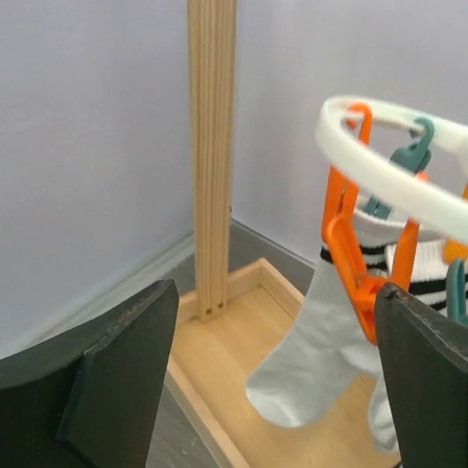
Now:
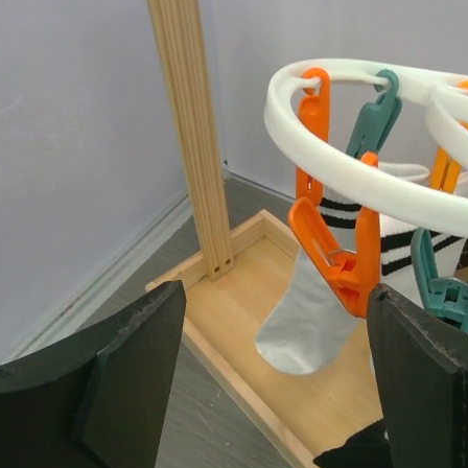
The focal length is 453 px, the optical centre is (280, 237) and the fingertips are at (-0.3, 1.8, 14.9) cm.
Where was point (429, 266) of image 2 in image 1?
[459, 301]
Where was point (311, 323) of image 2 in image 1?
[307, 371]
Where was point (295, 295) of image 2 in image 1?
[295, 338]
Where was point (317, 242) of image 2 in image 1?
[348, 263]
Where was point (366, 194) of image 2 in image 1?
[417, 208]
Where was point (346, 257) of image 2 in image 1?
[374, 281]
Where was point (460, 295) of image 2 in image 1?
out of view
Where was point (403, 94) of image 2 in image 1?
[437, 142]
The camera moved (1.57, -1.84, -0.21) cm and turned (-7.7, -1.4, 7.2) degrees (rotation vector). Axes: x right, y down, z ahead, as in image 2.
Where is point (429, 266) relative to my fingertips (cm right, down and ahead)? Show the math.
In image 1: (459, 301)
Lens distortion: small
Corrected for the turn = (459, 301) rotated by (7.7, 1.4, -7.2) degrees = (474, 217)
Parallax in y = 217 - 266 = -49 px
Pixels from centre = 217 - 237 = -20 px
Depth = (focal length × move down - pixels from centre × move ahead) / parallax = (453 × (-1.84) - (-20) × (-0.21)) / (-49) = (-833.52 - 4.2) / (-49) = -837.72 / (-49) = 17.1 cm
Right of the camera = (x - centre x) × depth / focal length = (429 - 280) × 17.1 / 453 = 5.6 cm
Down from the camera = (y - centre y) × depth / focal length = (266 - 237) × 17.1 / 453 = 1.1 cm
Offset = (right, down, depth) - fingertips = (5.6, 1.1, 17.1) - (-0.3, 1.8, 14.9) = (5.9, -0.7, 2.2) cm
Is that point where the fingertips would close? no
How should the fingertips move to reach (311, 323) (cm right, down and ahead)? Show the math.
In image 1: (307, 371)
Lens distortion: small
Corrected for the turn = (307, 371) rotated by (7.7, 1.4, -7.2) degrees = (330, 302)
Parallax in y = 302 - 323 = -21 px
Pixels from centre = 302 - 237 = 65 px
Depth = (focal length × move down - pixels from centre × move ahead) / parallax = (453 × (-1.84) - 65 × (-0.21)) / (-21) = (-833.52 - (-13.65)) / (-21) = -819.87 / (-21) = 39.0 cm
Right of the camera = (x - centre x) × depth / focal length = (311 - 280) × 39.0 / 453 = 2.7 cm
Down from the camera = (y - centre y) × depth / focal length = (323 - 237) × 39.0 / 453 = 7.4 cm
Offset = (right, down, depth) - fingertips = (2.7, 7.4, 39.0) - (-0.3, 1.8, 14.9) = (3.0, 5.6, 24.1) cm
Is that point where the fingertips would close? no
